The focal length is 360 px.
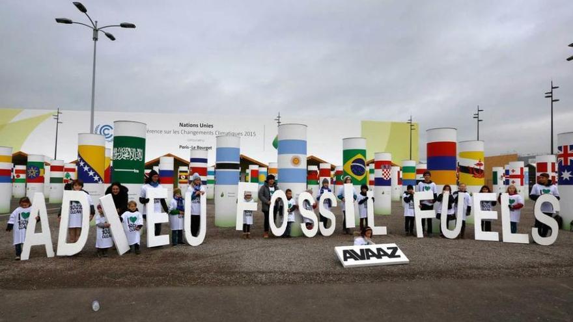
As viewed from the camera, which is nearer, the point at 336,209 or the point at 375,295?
the point at 375,295

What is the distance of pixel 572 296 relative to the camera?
5137 millimetres

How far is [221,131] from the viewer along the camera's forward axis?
38.9 metres

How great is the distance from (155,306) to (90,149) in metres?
8.63

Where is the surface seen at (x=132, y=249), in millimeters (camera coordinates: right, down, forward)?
(-3562, 2049, 8344)

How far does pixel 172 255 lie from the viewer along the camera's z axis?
773 centimetres

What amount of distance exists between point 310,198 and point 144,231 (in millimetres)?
5195

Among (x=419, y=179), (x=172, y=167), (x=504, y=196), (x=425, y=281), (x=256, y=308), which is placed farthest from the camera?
(x=419, y=179)

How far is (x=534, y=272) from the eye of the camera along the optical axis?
21.0 feet

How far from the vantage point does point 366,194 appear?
1070cm

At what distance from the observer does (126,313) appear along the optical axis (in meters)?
4.48

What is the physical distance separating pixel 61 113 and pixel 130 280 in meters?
38.3

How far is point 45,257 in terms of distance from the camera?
7.57m

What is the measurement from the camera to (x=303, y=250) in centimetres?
830

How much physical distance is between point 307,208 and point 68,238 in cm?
657

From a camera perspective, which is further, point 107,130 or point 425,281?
point 107,130

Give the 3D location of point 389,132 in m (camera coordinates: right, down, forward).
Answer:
(11.93, -3.31, 41.69)

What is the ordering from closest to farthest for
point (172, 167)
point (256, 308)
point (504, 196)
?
point (256, 308), point (504, 196), point (172, 167)

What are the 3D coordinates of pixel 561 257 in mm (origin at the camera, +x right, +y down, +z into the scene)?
(5798, 2031, 7602)

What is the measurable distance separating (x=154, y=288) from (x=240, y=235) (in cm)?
533

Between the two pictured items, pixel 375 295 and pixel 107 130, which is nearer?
pixel 375 295

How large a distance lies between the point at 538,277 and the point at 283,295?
4.42 m

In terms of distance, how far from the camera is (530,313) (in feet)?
14.8
